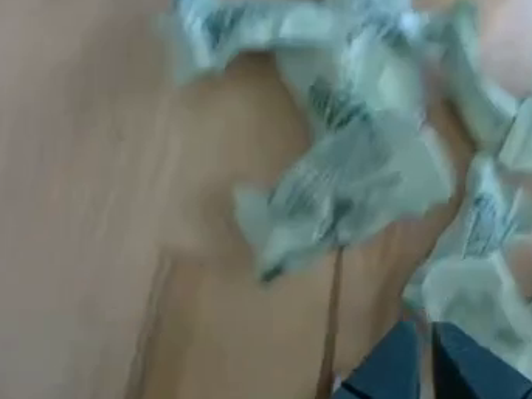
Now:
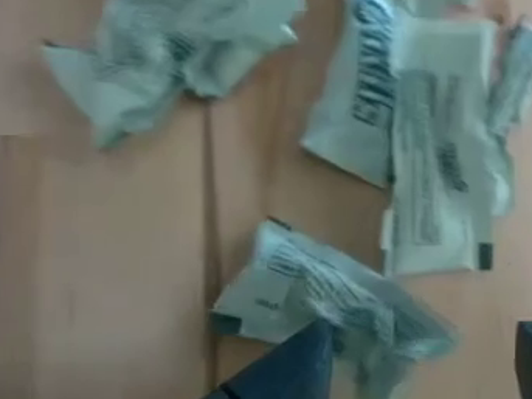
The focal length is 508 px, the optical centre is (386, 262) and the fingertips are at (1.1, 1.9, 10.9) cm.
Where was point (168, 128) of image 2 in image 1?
[309, 264]
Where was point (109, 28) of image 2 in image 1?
[292, 184]
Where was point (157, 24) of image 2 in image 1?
[330, 187]
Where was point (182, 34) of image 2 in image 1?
[349, 199]
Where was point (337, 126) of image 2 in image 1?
[436, 285]
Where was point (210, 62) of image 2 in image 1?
[358, 221]
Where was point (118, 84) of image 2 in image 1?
[288, 230]
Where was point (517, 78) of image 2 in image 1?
out of view
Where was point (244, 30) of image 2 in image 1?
[394, 202]
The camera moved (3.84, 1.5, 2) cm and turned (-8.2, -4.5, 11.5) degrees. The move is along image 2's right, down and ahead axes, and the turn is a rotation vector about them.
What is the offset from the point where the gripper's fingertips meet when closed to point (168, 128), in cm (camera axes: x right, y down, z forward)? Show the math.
Match in image 1: (309, 264)
Lens distortion: small
With the camera's turn undone = (309, 264) rotated by (8.2, 4.5, -11.5) degrees = (343, 203)
Parallax in x = 343 - 168 = 175 px
Pixels from centre = 343 - 386 = -43 px
Depth = (focal length · move right - pixels from centre · move ahead) / parallax = (508 · 3.84 - (-43) · 2) / 175 = (1950.72 - (-86)) / 175 = 2036.72 / 175 = 11.6 cm
Right of the camera = (x - centre x) · depth / focal length = (168 - 386) · 11.6 / 508 = -5.0 cm
Down from the camera = (y - centre y) · depth / focal length = (128 - 262) · 11.6 / 508 = -3.1 cm
Offset = (right, down, depth) - fingertips = (-5.0, -3.1, 11.6) - (1.1, 1.9, 10.9) = (-6.1, -5.0, 0.7) cm
Between the fingers? no
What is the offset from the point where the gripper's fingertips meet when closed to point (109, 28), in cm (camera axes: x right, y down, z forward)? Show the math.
Match in image 1: (292, 184)
Lens distortion: small
With the camera's turn undone = (292, 184) rotated by (8.2, 4.5, -11.5) degrees = (309, 126)
Parallax in x = 309 - 109 = 200 px
Pixels from centre = 309 - 386 = -77 px
Depth = (focal length · move right - pixels from centre · move ahead) / parallax = (508 · 3.84 - (-77) · 2) / 200 = (1950.72 - (-154)) / 200 = 2104.72 / 200 = 10.5 cm
Right of the camera = (x - centre x) · depth / focal length = (109 - 386) · 10.5 / 508 = -5.7 cm
Down from the camera = (y - centre y) · depth / focal length = (28 - 262) · 10.5 / 508 = -4.8 cm
Offset = (right, down, depth) - fingertips = (-5.7, -4.8, 10.5) - (1.1, 1.9, 10.9) = (-6.8, -6.7, -0.4) cm
Between the fingers? no
